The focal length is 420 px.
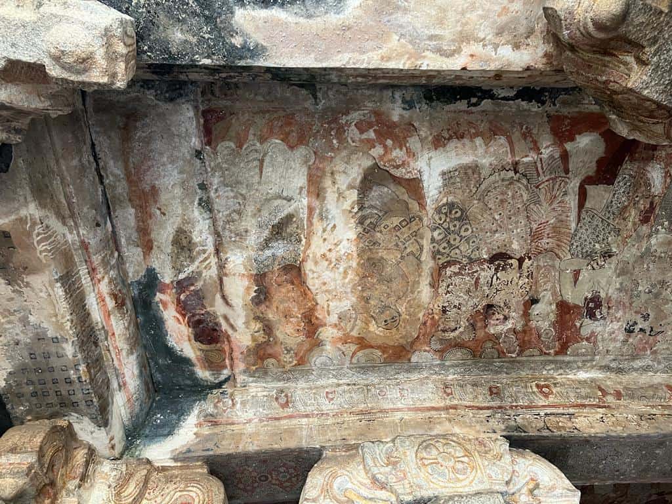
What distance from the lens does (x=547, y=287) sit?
8.20ft

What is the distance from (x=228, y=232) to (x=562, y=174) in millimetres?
1829

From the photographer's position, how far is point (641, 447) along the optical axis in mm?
2529

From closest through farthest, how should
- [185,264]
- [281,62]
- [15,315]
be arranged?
[281,62]
[15,315]
[185,264]

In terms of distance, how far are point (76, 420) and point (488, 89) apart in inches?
106

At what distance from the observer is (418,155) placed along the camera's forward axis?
216 cm

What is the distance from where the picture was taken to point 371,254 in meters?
2.37

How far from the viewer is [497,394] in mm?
2650

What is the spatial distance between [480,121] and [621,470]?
2.32 m

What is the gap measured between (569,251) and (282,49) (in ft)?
6.39

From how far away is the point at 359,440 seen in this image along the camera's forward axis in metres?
2.46

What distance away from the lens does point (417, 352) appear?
265cm

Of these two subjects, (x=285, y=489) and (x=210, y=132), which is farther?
(x=285, y=489)

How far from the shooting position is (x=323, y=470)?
2084 mm

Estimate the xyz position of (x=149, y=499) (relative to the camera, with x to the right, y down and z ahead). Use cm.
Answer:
(-93, 123, 207)

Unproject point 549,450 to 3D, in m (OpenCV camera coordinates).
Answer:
(1.29, 1.20, 2.51)

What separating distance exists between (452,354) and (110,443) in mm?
2060

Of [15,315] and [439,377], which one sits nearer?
[15,315]

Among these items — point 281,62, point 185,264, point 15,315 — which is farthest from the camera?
point 185,264

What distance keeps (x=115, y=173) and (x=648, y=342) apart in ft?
10.9

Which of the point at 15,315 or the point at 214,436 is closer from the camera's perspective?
the point at 15,315

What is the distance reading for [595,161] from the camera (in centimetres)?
222

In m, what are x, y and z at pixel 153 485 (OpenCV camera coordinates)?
(-0.94, 1.20, 2.13)
